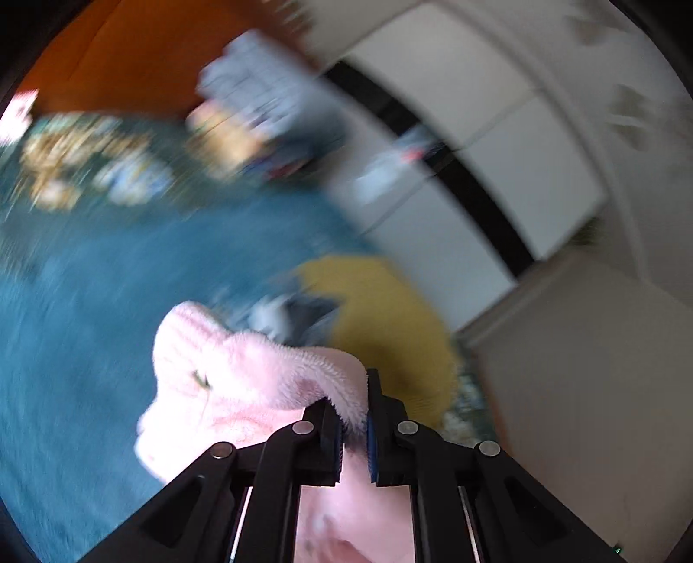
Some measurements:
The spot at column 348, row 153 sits 1.53 m from the camera.
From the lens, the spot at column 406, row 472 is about 0.06 m away.
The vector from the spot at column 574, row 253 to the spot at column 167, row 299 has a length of 4.06 m.
